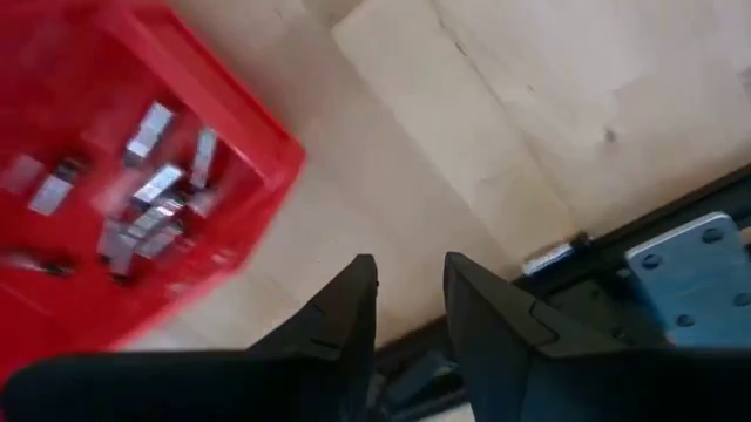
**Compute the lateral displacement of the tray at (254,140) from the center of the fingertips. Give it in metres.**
left by 0.063

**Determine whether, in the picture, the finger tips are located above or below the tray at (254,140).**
below

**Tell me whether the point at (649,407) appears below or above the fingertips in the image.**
below

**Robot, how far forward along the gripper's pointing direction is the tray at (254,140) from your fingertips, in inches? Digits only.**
2.8

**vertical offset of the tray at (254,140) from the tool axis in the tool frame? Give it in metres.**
up by 0.026

